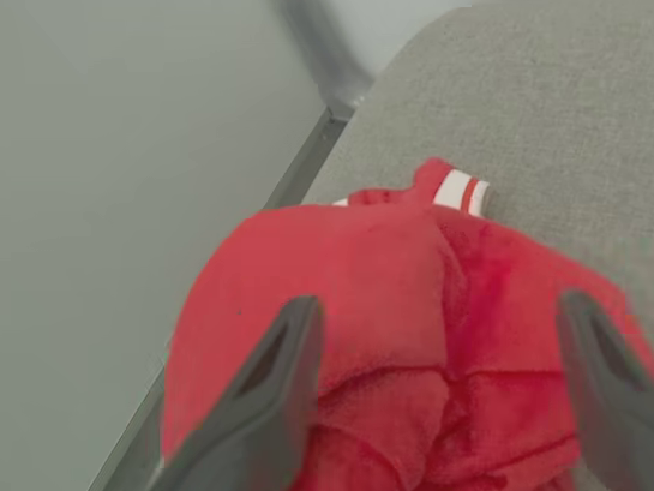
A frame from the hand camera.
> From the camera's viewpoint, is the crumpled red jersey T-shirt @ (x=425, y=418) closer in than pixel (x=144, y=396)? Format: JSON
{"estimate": true}
